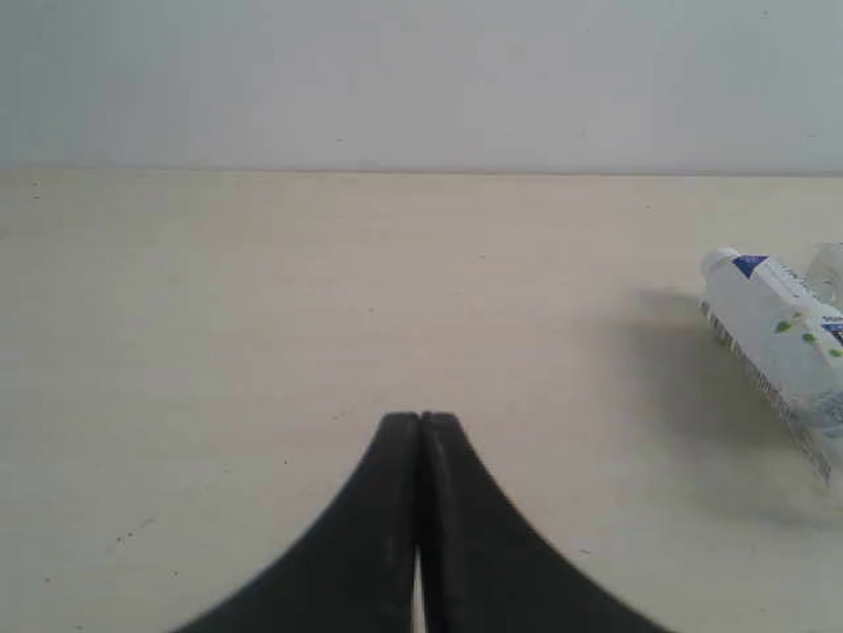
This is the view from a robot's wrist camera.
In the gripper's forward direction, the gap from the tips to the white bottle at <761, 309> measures 26 centimetres.
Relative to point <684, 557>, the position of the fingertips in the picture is higher.
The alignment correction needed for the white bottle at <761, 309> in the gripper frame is 20 centimetres right and 8 centimetres down.
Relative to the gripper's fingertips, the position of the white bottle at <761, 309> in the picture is higher.
